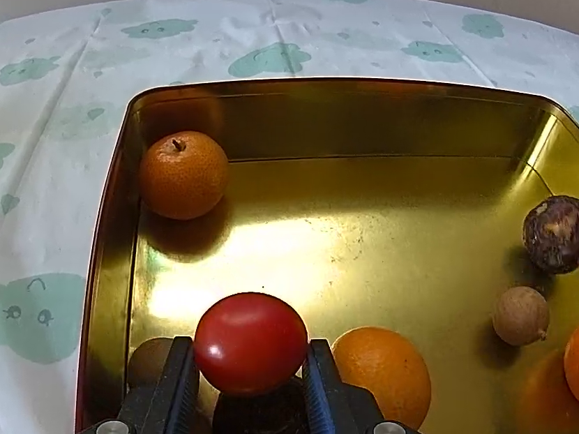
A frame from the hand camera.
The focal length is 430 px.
Input: Seen from the camera, does reaching the red tomato near (251,340) from its right put the hand between the dark wrinkled fruit near (557,227) and the red tomato near (251,340)?
Output: Yes
Input: First claim: the red tomato near (251,340) is not nearer the camera than the dark wrinkled fruit near (557,227). Second claim: the dark wrinkled fruit near (557,227) is not nearer the camera than the red tomato near (251,340). Which is mistaken, the second claim or the first claim?
Output: The first claim
Input: In a mirrored, selfie-style preview of this shot, which way from the red tomato near (251,340) is the dark wrinkled fruit near (557,227): left or right?
Output: Left
Input: If this image loads line by line from the top down, which of the dark wrinkled fruit near (557,227) or the red tomato near (251,340) appears on screen first?
Output: The dark wrinkled fruit
Input: If someone wrongly assumed the dark wrinkled fruit near (557,227) and the red tomato near (251,340) were equally far from the camera, would they underestimate or overestimate how big the dark wrinkled fruit near (557,227) is compared with the red tomato near (251,340)?
Output: Underestimate
